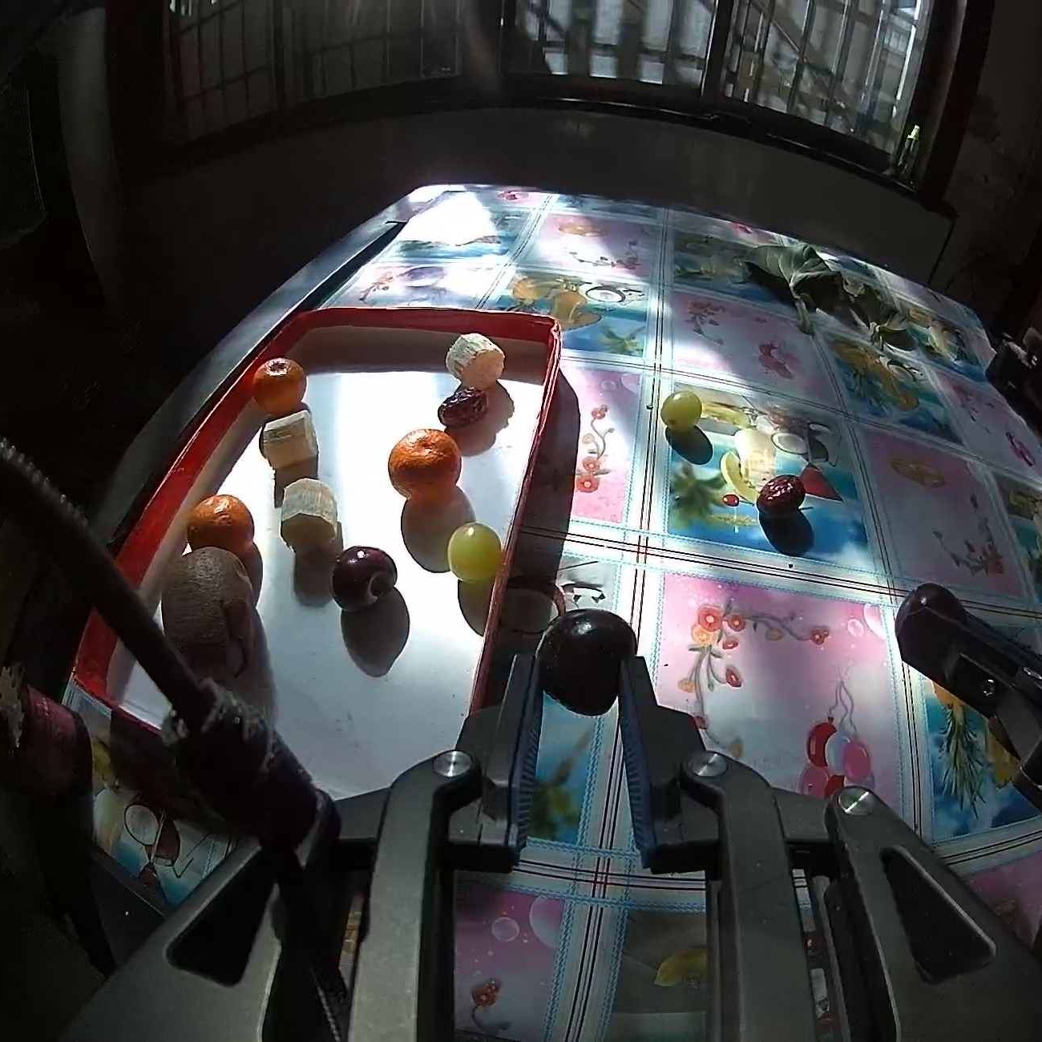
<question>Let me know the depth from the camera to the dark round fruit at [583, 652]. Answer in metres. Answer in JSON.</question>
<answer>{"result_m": 0.120}</answer>
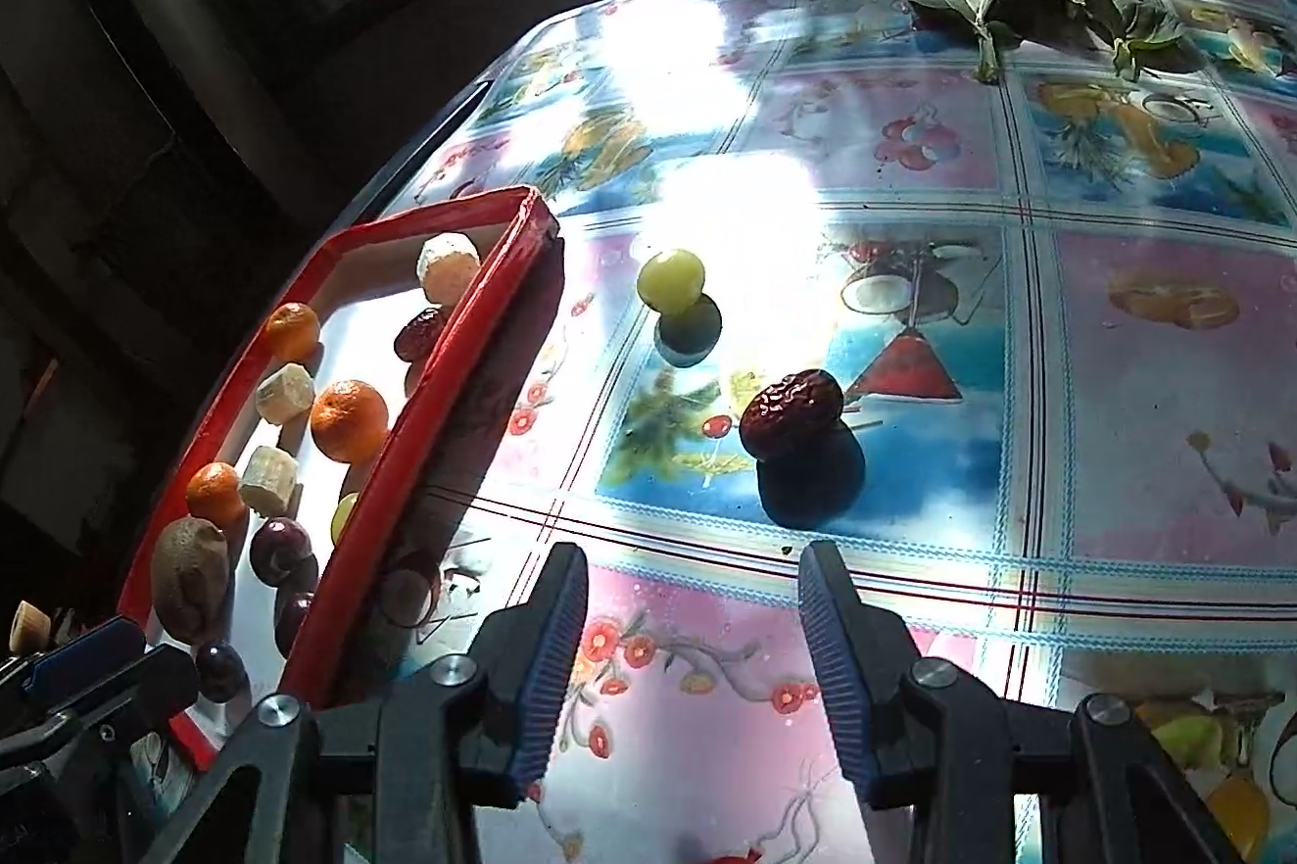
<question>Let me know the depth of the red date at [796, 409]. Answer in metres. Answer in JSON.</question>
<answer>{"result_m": 0.163}</answer>
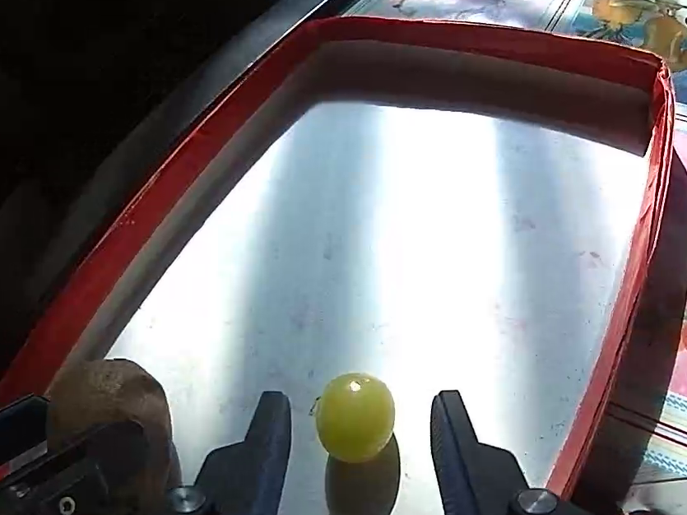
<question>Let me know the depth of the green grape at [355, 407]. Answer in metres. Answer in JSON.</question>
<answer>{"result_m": 0.136}</answer>
